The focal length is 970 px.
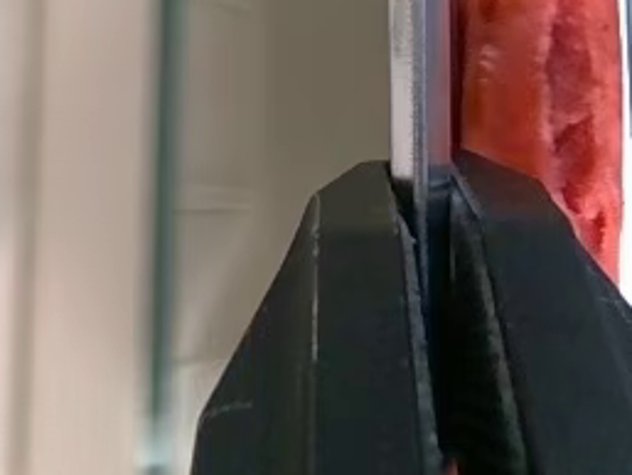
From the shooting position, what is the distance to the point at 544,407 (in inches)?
2.45

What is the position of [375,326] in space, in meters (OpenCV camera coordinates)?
(0.004, 0.006, 0.067)

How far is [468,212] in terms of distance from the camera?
8.1 cm

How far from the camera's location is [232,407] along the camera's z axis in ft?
0.22

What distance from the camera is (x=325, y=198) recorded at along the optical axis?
8.2cm

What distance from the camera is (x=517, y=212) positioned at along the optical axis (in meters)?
0.08

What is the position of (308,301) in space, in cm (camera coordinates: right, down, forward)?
(0.0, 0.4, 7.0)

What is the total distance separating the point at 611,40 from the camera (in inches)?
3.95

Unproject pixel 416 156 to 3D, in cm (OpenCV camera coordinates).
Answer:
(0.9, -0.7, 8.6)

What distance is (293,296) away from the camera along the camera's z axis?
71mm

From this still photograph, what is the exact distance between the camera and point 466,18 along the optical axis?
10.1cm

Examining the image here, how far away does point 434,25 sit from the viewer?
91 mm

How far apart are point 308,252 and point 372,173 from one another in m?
0.02
